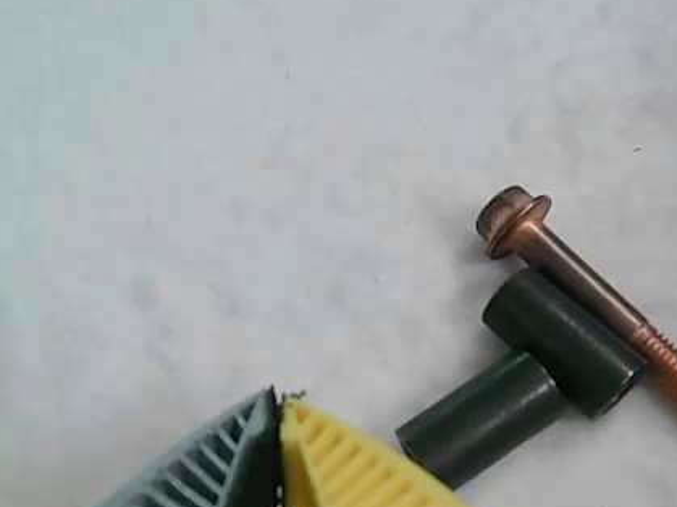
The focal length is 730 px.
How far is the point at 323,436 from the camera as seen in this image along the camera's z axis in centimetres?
11.8

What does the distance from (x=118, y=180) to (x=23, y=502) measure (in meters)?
0.101

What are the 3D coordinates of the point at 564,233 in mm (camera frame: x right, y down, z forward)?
(61, -5, 199)

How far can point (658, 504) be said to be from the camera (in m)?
0.166

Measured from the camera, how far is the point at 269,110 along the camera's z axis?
0.237m

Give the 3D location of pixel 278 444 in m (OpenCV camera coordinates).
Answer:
(-0.010, 0.033, 0.123)

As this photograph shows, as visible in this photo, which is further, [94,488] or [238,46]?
[238,46]

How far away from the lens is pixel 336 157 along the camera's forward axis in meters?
0.225

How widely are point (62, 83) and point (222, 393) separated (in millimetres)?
133

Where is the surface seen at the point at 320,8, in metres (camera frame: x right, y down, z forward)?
(-0.006, -0.084, 0.254)

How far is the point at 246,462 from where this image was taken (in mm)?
112

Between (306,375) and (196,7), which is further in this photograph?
(196,7)

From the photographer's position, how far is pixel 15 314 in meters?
0.220

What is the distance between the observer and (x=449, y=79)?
23.1 centimetres

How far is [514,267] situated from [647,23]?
0.091 m

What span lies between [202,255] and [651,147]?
13.2 cm

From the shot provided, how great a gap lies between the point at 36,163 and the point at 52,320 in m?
0.059

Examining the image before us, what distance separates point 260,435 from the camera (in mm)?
118

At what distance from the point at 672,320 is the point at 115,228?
16.1cm

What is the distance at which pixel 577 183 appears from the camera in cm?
20.5

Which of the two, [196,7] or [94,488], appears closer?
[94,488]
